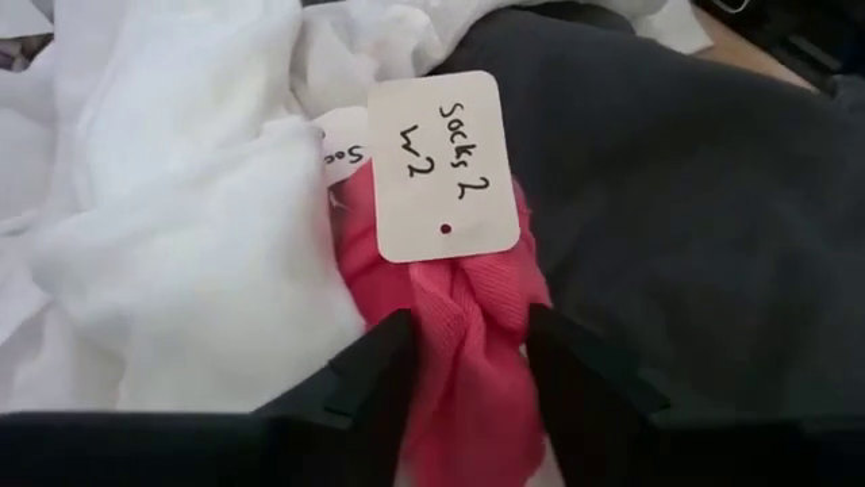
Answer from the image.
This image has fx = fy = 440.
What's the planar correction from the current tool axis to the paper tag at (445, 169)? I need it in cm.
left: 0.8, then up: 3.7
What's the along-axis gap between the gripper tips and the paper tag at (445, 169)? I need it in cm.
1.1
